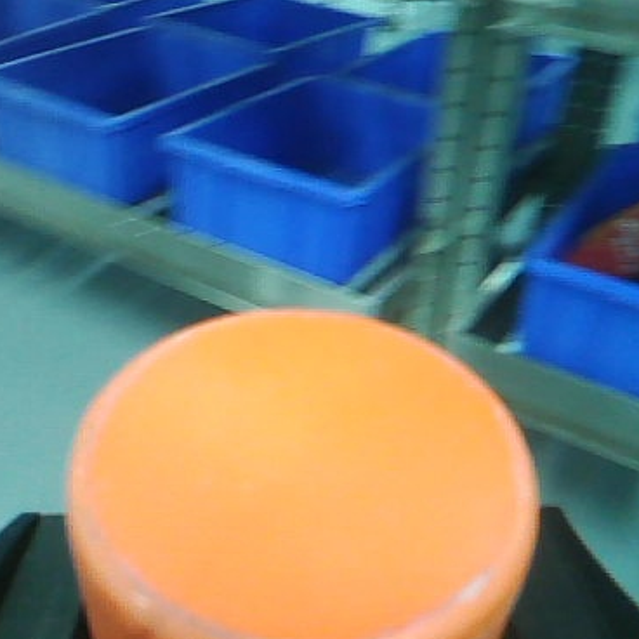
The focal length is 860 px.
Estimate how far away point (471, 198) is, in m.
1.195
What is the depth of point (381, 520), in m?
0.087
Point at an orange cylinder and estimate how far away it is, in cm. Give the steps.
Position in the image: (304, 518)
Opposite edges: (70, 542), (535, 542)
Size in the image = 535 - 70 = 465 px
Actual size ~ 4.6 cm
Depth = focal length * actual size / size in the image = 860 * 4.6 / 465 = 8.5 cm
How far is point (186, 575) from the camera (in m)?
0.081
